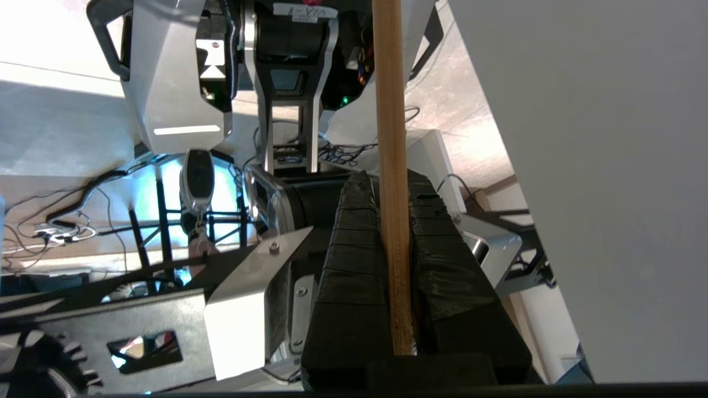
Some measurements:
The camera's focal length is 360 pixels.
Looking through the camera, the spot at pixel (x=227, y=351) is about 355 millimetres away.
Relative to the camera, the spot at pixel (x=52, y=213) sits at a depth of 1492 millimetres.
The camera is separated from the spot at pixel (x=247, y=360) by 374 millimetres.
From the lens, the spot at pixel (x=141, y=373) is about 339 millimetres away.
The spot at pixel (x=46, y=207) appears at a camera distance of 1434 millimetres.
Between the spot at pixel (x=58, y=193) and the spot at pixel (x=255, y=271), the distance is 1461 millimetres.
